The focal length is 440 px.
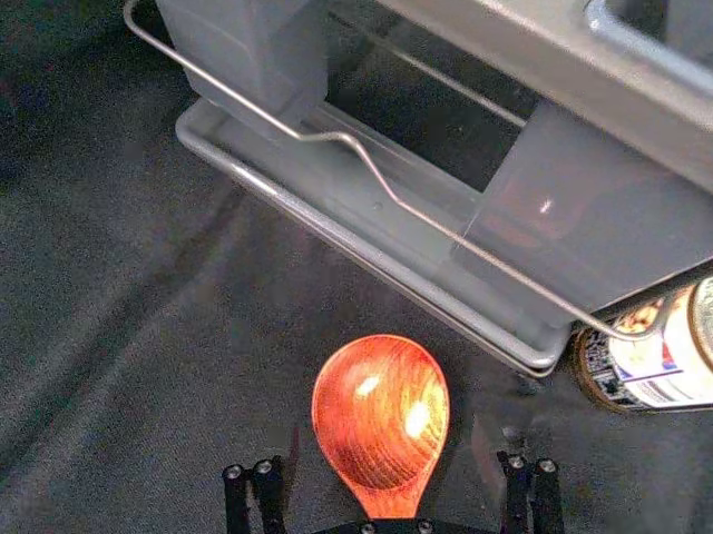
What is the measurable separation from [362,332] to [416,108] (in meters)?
0.155

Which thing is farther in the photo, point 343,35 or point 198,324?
point 343,35

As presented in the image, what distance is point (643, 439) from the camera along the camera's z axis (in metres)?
0.217

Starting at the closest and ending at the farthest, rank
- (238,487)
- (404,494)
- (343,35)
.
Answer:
(238,487) → (404,494) → (343,35)

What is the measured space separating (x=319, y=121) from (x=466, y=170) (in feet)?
0.313

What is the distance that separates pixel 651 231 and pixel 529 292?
0.066m

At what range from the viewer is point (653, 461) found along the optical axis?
214 mm

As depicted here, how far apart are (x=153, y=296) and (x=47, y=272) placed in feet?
0.190

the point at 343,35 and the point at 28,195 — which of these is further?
the point at 343,35

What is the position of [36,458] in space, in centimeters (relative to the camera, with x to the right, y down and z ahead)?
(-14.6, 8.8, 19.9)

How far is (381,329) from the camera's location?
0.753 ft

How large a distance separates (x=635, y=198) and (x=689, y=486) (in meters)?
0.183

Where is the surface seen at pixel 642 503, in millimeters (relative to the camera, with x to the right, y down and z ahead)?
(136, 112, 207)

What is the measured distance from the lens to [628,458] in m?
0.213

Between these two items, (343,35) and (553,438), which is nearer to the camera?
(553,438)

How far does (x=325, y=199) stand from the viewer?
9.47 inches

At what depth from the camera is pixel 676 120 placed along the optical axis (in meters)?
0.082

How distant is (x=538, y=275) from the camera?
0.165 meters

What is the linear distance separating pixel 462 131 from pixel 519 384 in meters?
0.161

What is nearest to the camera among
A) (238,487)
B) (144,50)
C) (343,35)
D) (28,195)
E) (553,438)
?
(238,487)

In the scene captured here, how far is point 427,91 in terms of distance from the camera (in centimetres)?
29.4

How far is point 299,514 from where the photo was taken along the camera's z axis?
0.656 feet

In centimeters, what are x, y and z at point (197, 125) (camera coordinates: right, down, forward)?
(-8.9, -8.1, 24.6)
